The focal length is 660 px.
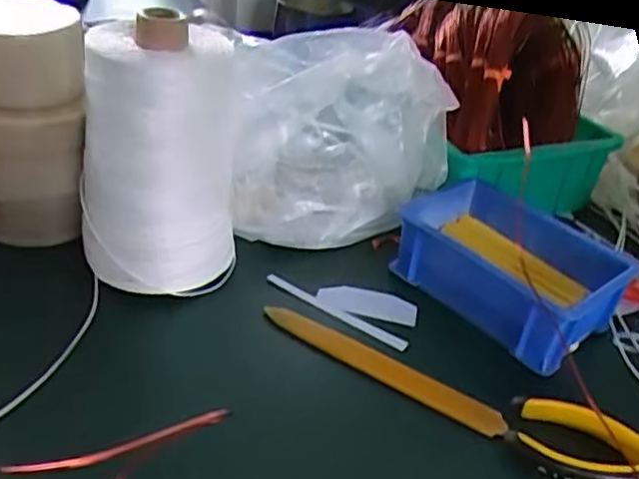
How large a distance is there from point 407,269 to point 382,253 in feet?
0.166

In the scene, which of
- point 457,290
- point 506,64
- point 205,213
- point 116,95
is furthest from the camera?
point 506,64

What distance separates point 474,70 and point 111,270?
13.26 inches

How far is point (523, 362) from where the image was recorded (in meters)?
0.435

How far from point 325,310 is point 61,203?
20.2 cm

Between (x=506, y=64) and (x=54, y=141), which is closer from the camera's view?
(x=54, y=141)

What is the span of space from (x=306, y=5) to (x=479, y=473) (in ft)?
2.194

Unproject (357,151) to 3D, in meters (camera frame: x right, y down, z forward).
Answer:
(0.028, -0.063, 0.476)

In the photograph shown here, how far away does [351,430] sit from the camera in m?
0.443

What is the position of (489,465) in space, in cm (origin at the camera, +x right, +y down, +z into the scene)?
(10.0, 13.3, 38.9)

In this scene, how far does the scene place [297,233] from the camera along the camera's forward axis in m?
0.484

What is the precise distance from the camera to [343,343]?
41.8 centimetres

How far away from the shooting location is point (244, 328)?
1.550 feet

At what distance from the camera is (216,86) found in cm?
41.5

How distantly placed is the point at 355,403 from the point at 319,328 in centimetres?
5.6

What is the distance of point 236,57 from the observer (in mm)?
409

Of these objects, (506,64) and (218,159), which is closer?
(218,159)

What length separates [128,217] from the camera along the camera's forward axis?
1.360 ft

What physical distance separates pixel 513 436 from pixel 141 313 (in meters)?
0.251

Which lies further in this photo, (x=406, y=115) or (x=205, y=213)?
(x=406, y=115)

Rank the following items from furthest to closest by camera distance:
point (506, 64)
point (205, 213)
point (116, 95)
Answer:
1. point (506, 64)
2. point (205, 213)
3. point (116, 95)

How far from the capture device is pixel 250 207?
17.20 inches

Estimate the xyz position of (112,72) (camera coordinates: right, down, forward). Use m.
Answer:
(-0.123, -0.099, 0.395)
